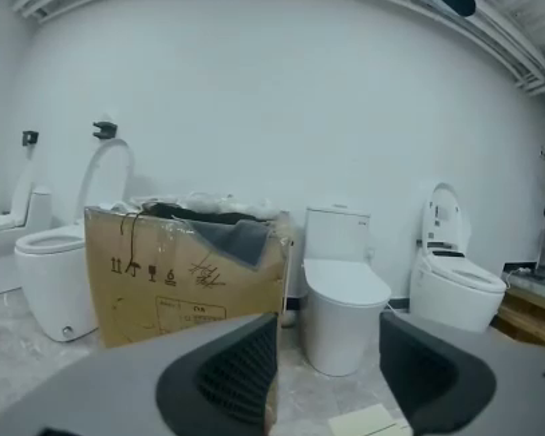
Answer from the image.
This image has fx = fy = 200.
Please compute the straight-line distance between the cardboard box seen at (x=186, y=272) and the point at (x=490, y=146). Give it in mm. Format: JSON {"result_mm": 2274}
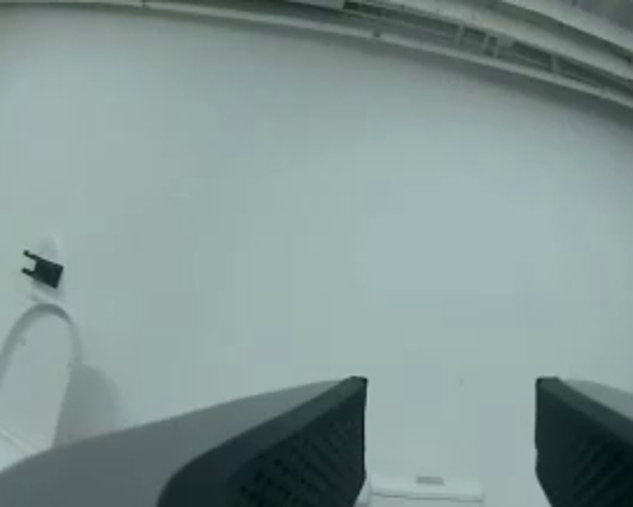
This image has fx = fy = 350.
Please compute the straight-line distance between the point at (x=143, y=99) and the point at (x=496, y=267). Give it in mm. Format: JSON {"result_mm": 1742}
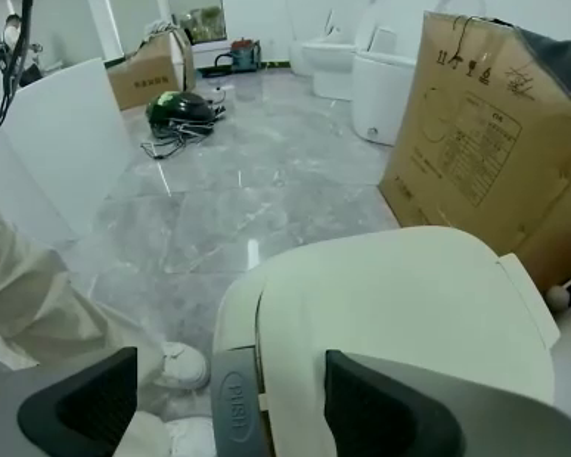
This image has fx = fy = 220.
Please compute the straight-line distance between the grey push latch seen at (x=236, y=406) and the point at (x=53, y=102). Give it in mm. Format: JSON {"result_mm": 996}
